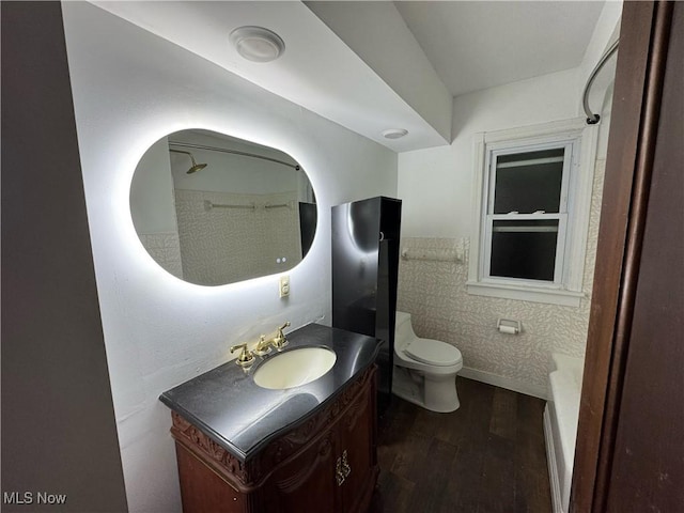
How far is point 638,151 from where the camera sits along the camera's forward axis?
41 cm

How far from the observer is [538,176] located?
2.11 m

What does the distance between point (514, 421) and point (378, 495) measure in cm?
118

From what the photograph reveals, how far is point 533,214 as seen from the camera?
83.8 inches

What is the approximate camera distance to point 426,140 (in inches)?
85.7

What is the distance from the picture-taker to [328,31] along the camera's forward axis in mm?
903

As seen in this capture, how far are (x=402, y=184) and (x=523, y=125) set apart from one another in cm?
102

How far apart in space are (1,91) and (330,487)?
1380mm

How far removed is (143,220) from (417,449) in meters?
2.00

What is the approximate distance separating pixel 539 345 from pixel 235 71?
8.99 feet

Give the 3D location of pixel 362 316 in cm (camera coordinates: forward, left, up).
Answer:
(171, -14, -39)

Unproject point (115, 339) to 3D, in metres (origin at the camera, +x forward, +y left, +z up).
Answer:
(0.90, 0.77, -0.28)

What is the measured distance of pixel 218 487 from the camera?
0.86 meters

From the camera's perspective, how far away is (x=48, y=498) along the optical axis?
0.38 meters

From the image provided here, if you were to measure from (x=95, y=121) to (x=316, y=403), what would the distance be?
3.84ft

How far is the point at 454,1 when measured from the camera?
1288mm

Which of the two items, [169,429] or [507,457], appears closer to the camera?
[169,429]

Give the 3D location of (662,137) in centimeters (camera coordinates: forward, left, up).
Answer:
(38, -46, 17)

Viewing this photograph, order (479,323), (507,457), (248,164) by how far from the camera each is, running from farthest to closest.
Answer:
(479,323) > (507,457) > (248,164)

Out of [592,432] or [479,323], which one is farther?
[479,323]

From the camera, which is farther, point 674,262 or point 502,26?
point 502,26

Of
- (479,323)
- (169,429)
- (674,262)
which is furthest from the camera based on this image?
(479,323)

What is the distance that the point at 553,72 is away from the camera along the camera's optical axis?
1896 millimetres
